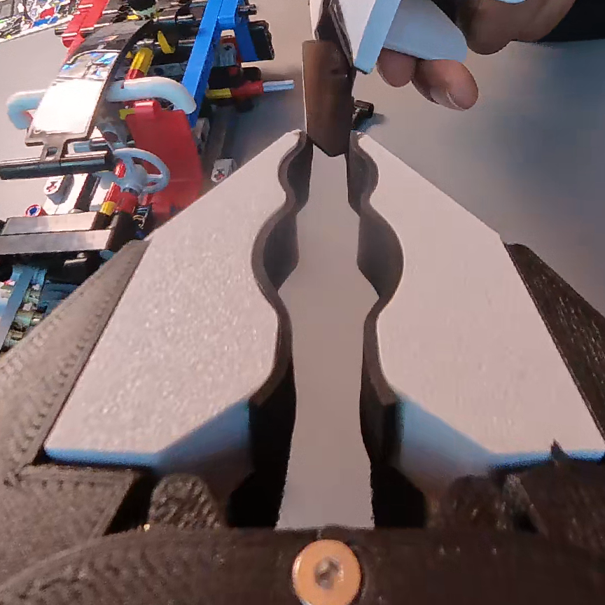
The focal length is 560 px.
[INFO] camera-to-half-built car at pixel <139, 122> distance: 21.5 centimeters.
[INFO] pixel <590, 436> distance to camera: 6.9 centimeters.
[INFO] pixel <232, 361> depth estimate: 7.8 centimeters.
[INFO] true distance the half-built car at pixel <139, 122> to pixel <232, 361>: 16.7 centimeters.
